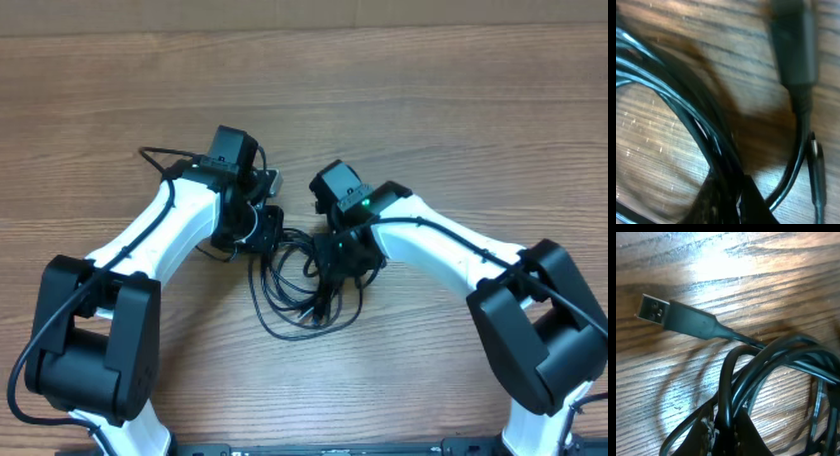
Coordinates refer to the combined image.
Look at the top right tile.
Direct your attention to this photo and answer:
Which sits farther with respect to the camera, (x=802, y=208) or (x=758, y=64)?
(x=802, y=208)

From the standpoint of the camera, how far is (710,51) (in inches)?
3.44

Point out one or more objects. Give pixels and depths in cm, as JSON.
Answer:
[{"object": "slim plug", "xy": [817, 168], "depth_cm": 9.0}]

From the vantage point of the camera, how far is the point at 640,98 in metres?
0.107

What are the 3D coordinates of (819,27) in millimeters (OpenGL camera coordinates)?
(34, 31, -72)

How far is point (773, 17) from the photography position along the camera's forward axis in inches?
2.94

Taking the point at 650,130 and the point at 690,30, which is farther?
the point at 650,130

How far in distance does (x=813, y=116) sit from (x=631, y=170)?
0.374ft

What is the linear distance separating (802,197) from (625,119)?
4.14 inches

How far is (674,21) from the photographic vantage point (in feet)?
0.286

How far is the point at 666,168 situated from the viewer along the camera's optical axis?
0.121 metres

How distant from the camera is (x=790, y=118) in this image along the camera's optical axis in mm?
88

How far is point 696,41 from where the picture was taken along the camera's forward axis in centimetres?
8.7

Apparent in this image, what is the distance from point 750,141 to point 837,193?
0.049 m

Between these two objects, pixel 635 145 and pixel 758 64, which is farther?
pixel 635 145

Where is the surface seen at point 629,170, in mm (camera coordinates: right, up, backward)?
(-63, -38, -132)

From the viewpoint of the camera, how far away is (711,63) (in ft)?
0.292
